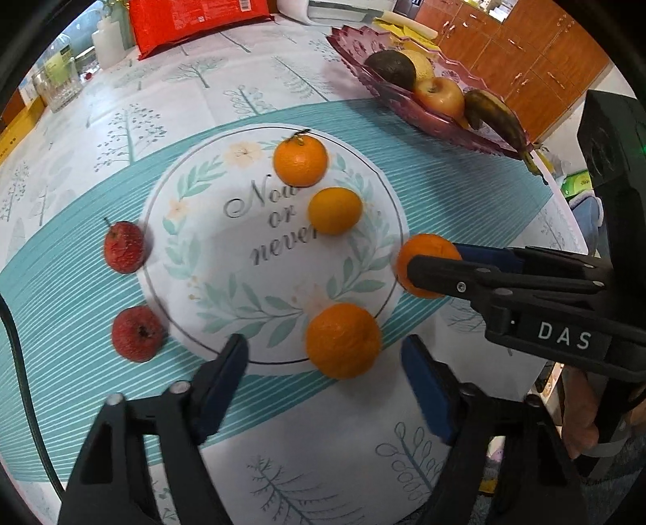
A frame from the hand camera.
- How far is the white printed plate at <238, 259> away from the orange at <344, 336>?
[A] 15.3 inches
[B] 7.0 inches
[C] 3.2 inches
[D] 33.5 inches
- C
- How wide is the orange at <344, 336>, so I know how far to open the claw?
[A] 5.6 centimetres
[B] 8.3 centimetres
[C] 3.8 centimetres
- C
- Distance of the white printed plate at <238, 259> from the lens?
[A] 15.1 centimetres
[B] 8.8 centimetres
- A
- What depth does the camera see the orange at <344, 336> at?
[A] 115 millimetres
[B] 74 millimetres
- A
